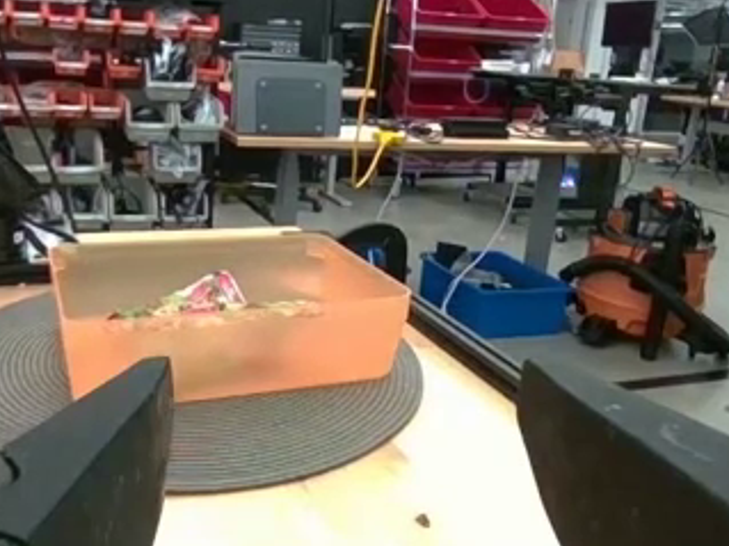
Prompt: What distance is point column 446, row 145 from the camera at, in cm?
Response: about 266.5cm

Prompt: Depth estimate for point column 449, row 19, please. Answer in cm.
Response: about 483.5cm

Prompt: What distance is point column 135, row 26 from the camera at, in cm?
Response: about 214.8cm

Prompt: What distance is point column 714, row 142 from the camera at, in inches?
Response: about 233.4in

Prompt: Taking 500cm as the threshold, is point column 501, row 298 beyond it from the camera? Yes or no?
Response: no

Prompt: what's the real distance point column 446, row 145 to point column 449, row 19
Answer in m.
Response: about 2.488m

